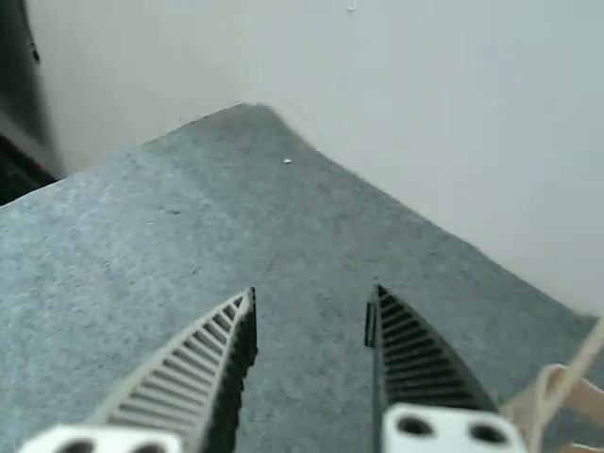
> Give the depth of the spot at column 149, row 206 relative to the camera.
469 millimeters.
> what is distance of the spot at column 310, row 106 to the camera
552 millimeters.
> The spot at column 92, row 87: how much farther than the spot at column 103, row 354?
498 millimeters.
> How far does the spot at column 438, row 73 lie from the point of view of this shot?
433 millimeters.
> From the viewpoint of this shot, is the spot at column 317, row 357 under 200 millimeters away? Write 1 for yes and 0 for no.
0
> How far does the camera sit from the spot at column 5, row 85?
1100 millimeters.
